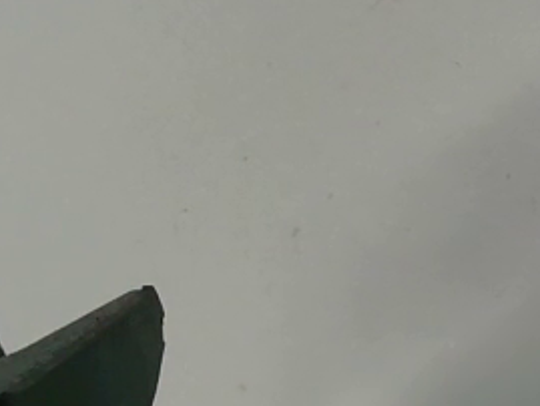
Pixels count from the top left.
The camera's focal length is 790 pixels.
Tell me how far into the scene the spot at 157,33 sits, measured from the camera. Report lengths in millimeters.
=> ~368 mm.
What distance separates the spot at 360,234 from the camera? Report lengths in millimeters.
=> ~311 mm.
nearer the camera? the spot at 280,191 or the spot at 53,57
=> The spot at 280,191.
Taking depth into account, what's the distance between the spot at 71,27 and the spot at 249,43? Report lengths in millimeters.
=> ~91 mm.
Report the depth value at the spot at 249,43. Report lengths in millimeters.
=> ~350 mm.
How far off is the spot at 71,27 from whoever took this picture? Report lengths in millimeters.
=> ~385 mm.
depth from camera for the spot at 227,187
Report lengths in millimeters.
=> ~336 mm.
